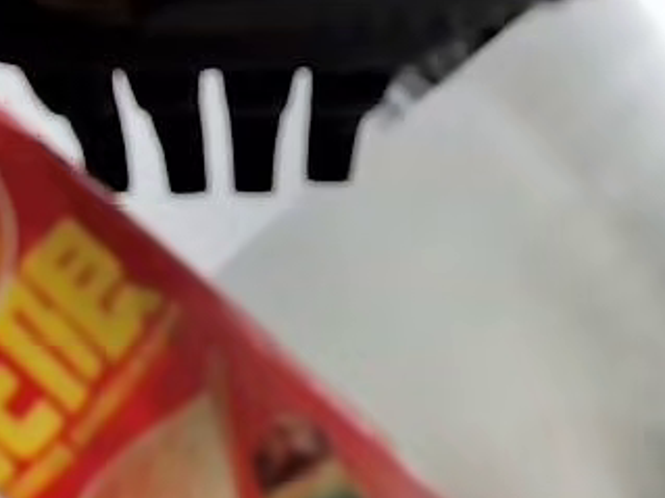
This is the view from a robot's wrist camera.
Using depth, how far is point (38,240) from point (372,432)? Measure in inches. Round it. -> 3 inches
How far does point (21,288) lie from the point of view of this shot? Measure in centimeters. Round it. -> 11 centimeters
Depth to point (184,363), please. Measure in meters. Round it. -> 0.12 meters
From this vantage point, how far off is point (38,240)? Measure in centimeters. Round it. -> 12 centimeters
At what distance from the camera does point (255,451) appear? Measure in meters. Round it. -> 0.13 meters
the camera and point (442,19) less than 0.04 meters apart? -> no
